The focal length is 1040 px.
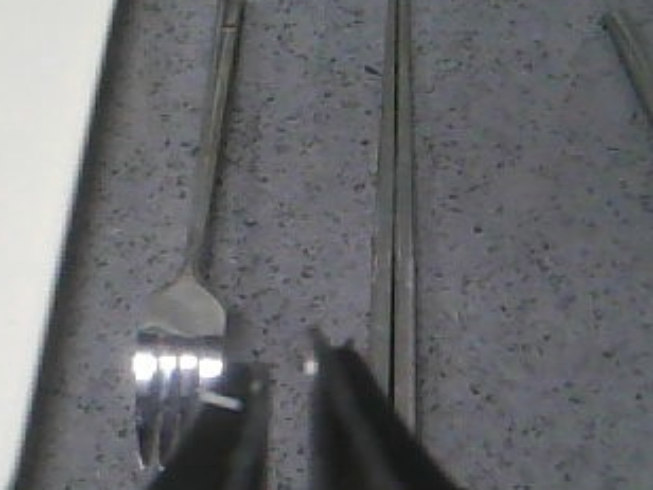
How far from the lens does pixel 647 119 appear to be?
0.350 metres

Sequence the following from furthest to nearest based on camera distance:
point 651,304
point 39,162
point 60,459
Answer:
1. point 39,162
2. point 651,304
3. point 60,459

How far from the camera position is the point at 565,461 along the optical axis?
0.281 meters

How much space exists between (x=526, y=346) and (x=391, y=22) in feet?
0.446

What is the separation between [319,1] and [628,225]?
13.9 centimetres

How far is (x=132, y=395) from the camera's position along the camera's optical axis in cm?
28.8

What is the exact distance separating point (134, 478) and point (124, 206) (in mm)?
89

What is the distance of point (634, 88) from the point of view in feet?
1.174

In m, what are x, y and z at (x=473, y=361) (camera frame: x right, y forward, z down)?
(0.041, 0.297, 0.032)

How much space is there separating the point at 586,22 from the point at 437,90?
0.214 feet

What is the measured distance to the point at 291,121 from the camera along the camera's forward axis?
347 millimetres

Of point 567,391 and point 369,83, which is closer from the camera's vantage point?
point 567,391

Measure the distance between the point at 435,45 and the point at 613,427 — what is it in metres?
0.148

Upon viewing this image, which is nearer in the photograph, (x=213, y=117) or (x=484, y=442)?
(x=484, y=442)

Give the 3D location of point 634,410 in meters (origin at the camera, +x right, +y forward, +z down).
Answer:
(0.082, 0.290, 0.044)

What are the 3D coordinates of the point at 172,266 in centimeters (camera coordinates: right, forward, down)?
(-4.6, 31.2, 0.6)

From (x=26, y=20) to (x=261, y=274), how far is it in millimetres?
141

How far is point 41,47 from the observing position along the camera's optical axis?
0.362 meters

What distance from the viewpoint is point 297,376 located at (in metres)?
0.293

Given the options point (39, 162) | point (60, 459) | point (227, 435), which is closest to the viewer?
point (227, 435)

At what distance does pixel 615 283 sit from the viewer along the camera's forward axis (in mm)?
313

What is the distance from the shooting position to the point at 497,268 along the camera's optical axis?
0.315m

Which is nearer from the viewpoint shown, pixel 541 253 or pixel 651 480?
pixel 651 480
